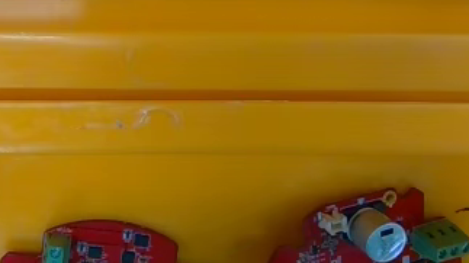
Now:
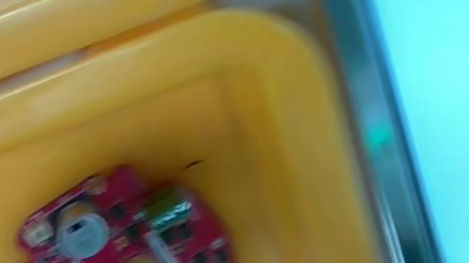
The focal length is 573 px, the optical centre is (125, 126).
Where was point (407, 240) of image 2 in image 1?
out of view
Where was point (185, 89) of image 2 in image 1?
out of view
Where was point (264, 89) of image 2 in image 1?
out of view
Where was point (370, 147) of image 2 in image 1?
out of view
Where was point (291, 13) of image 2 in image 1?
out of view
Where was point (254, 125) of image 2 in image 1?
out of view
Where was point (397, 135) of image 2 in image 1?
out of view
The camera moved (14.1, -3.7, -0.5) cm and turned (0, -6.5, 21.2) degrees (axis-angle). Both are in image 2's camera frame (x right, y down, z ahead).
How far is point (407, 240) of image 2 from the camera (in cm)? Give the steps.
Match in image 1: out of view, so can't triangulate
Depth by eye ≈ 22.8 cm
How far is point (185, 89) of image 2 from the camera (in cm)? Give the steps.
Match in image 1: out of view, so can't triangulate
Depth by eye ≈ 21.0 cm
